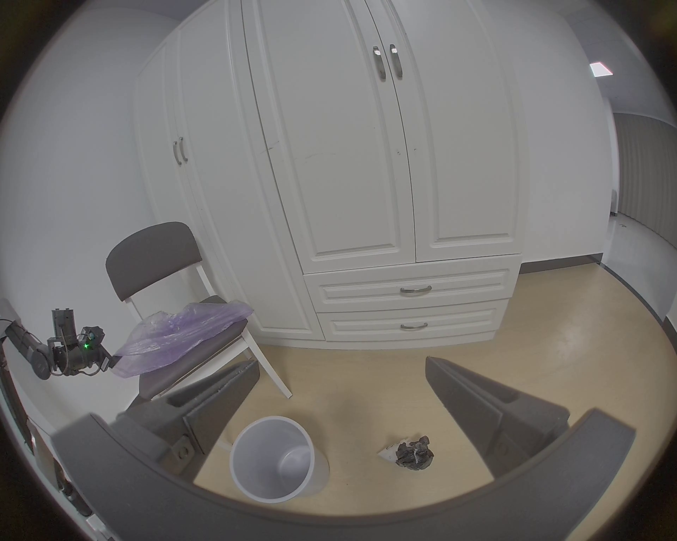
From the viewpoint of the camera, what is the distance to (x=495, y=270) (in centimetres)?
51.4

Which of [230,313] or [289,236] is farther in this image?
[289,236]

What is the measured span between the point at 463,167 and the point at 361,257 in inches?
16.16

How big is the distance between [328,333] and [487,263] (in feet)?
2.280

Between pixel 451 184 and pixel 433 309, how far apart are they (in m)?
0.440

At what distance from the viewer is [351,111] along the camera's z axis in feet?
1.294

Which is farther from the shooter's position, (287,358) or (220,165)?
(287,358)

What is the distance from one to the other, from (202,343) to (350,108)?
760mm

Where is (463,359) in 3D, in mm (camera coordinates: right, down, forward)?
(541, 381, 646)

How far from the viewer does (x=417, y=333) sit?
714 mm

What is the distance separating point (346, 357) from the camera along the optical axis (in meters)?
0.821

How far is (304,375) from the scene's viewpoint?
0.770 metres

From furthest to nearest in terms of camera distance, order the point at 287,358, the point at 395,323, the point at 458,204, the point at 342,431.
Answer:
1. the point at 287,358
2. the point at 395,323
3. the point at 342,431
4. the point at 458,204

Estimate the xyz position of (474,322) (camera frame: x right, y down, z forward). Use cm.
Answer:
(56.6, 21.4, 63.5)

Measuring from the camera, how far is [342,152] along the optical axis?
0.455 metres

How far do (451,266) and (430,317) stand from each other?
0.228m

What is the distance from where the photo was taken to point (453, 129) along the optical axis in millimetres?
362

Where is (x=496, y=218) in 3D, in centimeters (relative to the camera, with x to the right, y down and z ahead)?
(48.9, -16.3, 44.4)

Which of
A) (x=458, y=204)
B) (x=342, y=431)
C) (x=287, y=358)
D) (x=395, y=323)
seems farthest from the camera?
(x=287, y=358)

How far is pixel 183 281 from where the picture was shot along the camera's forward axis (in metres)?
0.870

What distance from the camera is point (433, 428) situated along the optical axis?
0.452m

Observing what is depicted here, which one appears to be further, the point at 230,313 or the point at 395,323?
the point at 395,323

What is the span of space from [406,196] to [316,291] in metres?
0.458
